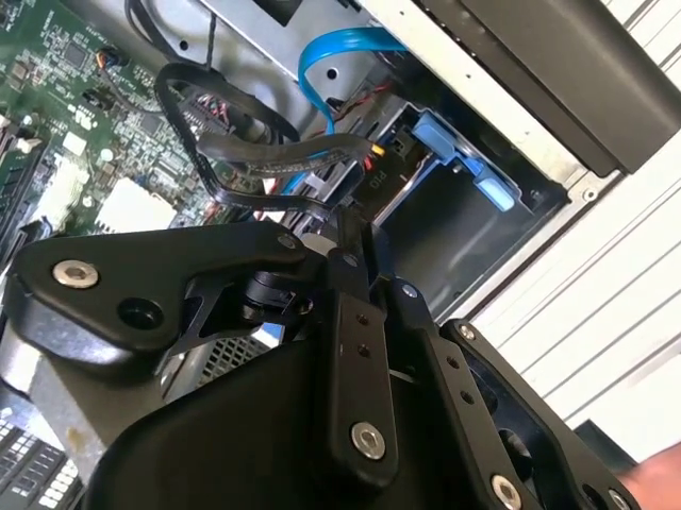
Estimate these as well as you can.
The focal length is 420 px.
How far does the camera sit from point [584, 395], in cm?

39 centimeters

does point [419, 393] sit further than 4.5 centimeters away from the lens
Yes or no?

Yes

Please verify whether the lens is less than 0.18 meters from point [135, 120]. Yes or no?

No

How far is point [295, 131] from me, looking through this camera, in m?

0.29 meters

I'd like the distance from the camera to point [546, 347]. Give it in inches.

15 inches

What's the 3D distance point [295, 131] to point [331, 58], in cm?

10 centimeters

